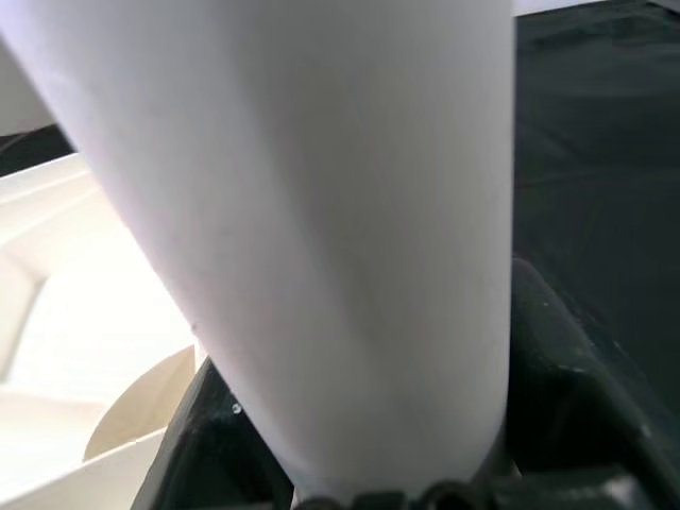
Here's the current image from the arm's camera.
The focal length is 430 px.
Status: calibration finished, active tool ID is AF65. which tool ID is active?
The active tool ID is AF65.

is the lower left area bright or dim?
Very bright, nearly washed out

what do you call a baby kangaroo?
A baby kangaroo is called a joey.

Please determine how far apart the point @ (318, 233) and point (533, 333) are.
The 3D distance between the point @ (318, 233) and point (533, 333) comes to 3.4 centimeters.

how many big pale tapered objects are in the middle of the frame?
There is one.

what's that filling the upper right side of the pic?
Dark, smooth sheet-like material

